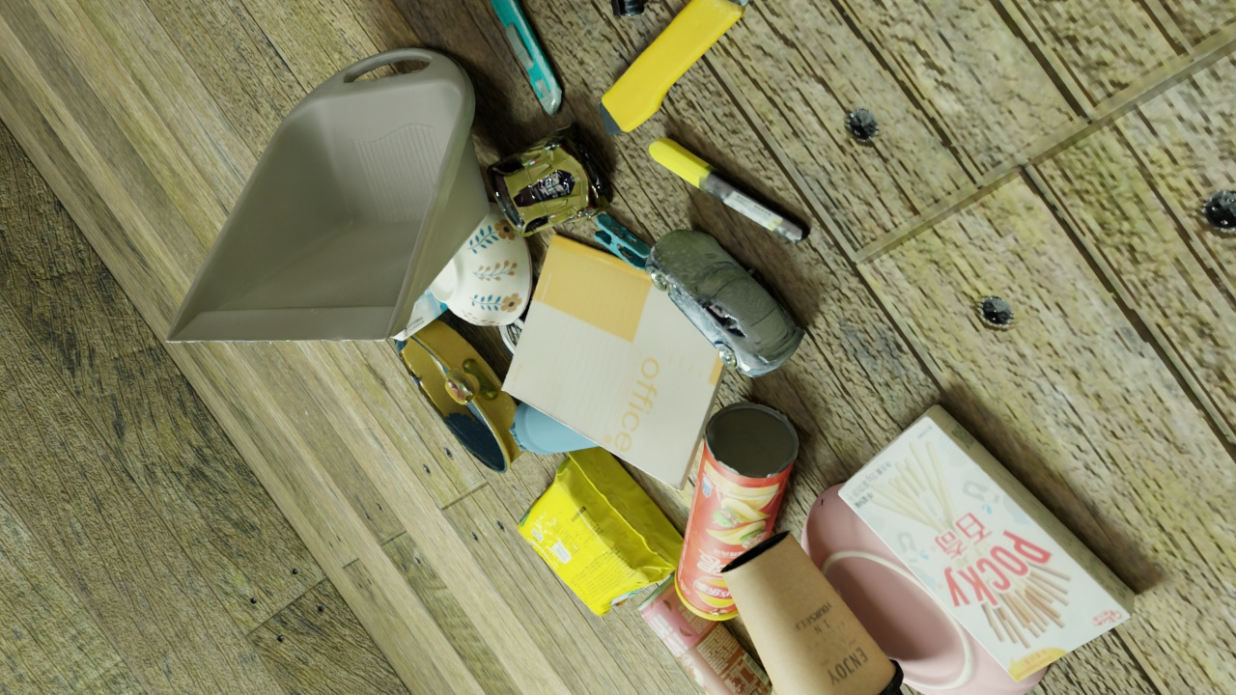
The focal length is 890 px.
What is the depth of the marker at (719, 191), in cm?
57.3
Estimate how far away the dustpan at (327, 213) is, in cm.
69.6
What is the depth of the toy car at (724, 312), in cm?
59.8
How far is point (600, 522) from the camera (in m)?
0.912
